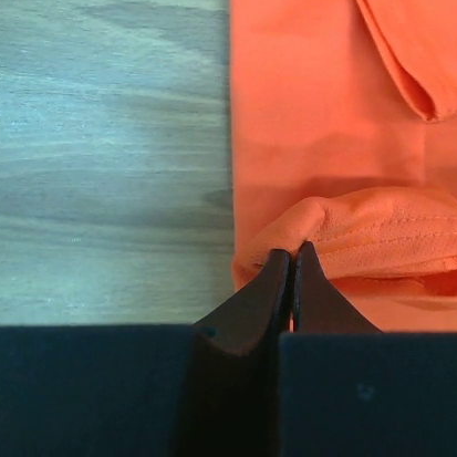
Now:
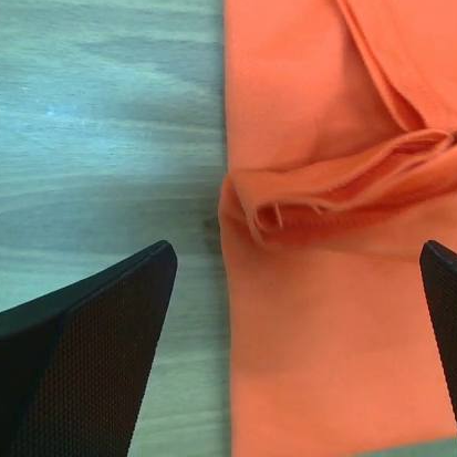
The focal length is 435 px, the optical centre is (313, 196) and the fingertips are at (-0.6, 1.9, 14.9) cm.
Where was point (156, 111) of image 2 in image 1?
[158, 79]
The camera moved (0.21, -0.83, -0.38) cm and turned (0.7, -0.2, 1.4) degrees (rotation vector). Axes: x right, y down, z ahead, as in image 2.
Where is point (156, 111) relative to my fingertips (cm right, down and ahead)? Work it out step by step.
Match in image 1: (158, 79)
Lens distortion: small
Without the rotation = (158, 79) rotated by (-0.7, 0.2, -1.4) degrees = (157, 89)
Parallax in y = 89 - 111 = -22 px
Pixels from centre = 89 - 196 = -107 px
Depth = (focal length × move down - pixels from centre × move ahead) / parallax = (435 × (-0.83) - (-107) × (-0.38)) / (-22) = (-361.05 - 40.66) / (-22) = -401.71 / (-22) = 18.3 cm
Right of the camera = (x - centre x) × depth / focal length = (156 - 313) × 18.3 / 435 = -6.6 cm
Down from the camera = (y - centre y) × depth / focal length = (111 - 196) × 18.3 / 435 = -3.6 cm
From the fingertips = (right, down, depth) - fingertips = (-6.6, -3.6, 18.3) - (-0.6, 1.9, 14.9) = (-6.0, -5.5, 3.4) cm
Between the fingers? no
